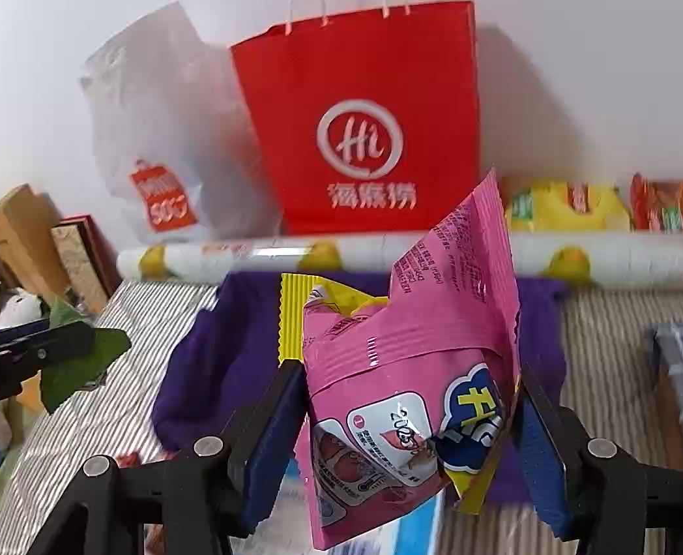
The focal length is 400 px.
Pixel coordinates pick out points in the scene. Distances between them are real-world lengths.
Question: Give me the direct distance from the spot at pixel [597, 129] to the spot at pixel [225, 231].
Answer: about 474 mm

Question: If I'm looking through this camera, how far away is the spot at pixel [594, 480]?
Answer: about 58 mm

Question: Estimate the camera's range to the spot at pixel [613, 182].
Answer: about 426 mm

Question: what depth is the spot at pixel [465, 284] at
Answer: about 98 mm

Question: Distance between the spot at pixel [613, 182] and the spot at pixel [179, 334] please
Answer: about 583 mm

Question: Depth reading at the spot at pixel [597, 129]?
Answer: about 391 mm

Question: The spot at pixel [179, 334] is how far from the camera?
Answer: about 455 mm

